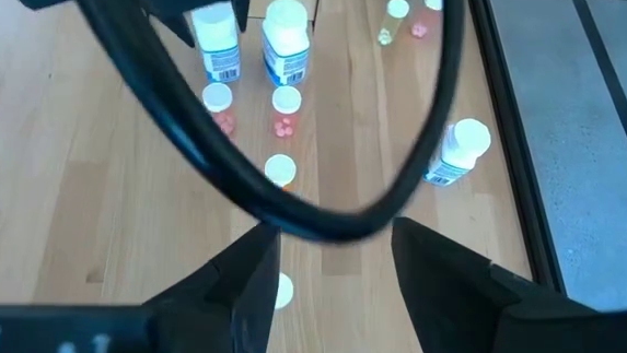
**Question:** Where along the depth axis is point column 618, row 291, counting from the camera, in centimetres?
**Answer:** About 130.1cm from the camera.

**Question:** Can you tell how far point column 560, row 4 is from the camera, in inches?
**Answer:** Approximately 72.6in.

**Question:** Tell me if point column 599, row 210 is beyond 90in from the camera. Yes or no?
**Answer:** No.

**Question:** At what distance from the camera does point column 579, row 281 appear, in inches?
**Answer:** 50.6in.

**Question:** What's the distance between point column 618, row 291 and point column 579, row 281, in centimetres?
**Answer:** roughly 15.1cm

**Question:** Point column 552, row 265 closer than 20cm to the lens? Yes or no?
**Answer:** No.

